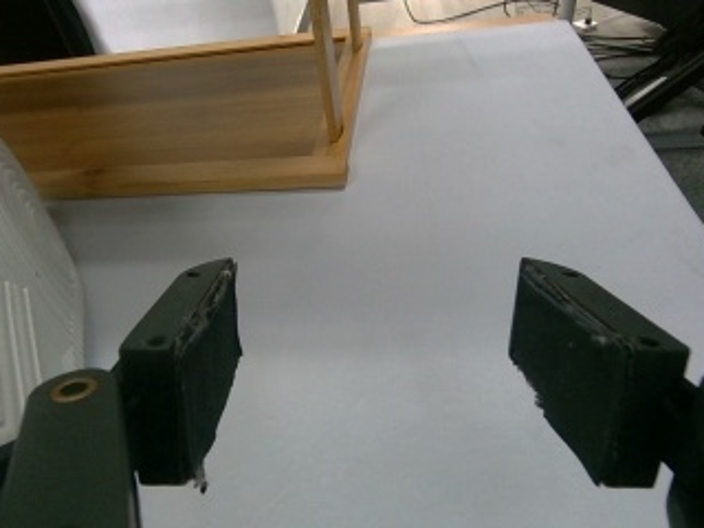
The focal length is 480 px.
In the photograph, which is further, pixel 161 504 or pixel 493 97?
pixel 493 97

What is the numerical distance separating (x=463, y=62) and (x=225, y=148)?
0.635 ft

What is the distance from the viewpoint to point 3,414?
114mm

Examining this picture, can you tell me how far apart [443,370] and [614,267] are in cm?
9.3

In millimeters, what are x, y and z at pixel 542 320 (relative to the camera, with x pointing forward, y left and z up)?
(89, -35, -10)

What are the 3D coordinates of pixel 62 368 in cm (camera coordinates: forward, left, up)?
(16.3, 10.1, -3.7)

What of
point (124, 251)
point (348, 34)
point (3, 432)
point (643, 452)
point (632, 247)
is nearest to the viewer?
point (643, 452)

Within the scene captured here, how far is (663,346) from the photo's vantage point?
6.8cm

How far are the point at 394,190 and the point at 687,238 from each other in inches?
5.46

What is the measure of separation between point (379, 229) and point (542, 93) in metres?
0.168

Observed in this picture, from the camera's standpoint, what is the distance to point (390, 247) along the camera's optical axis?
0.774 ft

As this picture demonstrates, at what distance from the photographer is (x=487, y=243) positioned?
23.1 cm

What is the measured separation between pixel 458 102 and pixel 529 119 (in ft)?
0.162

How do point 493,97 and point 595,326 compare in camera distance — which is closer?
point 595,326

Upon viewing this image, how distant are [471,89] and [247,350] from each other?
0.245 m

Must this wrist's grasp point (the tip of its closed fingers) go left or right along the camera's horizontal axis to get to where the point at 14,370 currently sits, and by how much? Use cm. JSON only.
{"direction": "left", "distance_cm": 9.7}

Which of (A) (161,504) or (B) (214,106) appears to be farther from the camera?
(B) (214,106)

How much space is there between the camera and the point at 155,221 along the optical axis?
0.891 feet

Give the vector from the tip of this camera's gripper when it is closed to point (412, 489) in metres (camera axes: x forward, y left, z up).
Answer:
(0.044, -0.015, -0.067)

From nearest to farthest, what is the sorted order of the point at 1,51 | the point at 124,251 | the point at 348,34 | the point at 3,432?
the point at 3,432, the point at 124,251, the point at 348,34, the point at 1,51

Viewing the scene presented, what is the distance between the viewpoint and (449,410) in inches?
6.88

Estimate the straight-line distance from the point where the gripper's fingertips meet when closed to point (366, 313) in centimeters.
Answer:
9.8

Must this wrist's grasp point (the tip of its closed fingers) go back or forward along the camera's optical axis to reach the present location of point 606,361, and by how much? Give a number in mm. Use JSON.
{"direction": "back", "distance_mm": 41}

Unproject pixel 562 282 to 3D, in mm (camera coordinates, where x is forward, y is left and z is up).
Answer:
(89, -39, -3)

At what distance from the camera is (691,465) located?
0.215ft

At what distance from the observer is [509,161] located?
273 mm

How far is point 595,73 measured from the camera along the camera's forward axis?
1.097 ft
